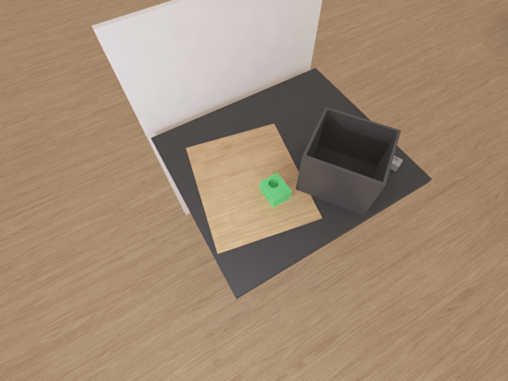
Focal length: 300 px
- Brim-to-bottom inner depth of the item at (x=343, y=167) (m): 0.19 m
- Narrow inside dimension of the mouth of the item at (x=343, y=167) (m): 0.20 m
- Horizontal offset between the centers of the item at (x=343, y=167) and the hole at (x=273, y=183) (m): 0.24 m
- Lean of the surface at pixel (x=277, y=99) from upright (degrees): 90 degrees
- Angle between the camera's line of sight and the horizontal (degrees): 60 degrees
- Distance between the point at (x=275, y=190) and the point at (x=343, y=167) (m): 0.28 m
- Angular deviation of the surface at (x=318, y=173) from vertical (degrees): 0 degrees
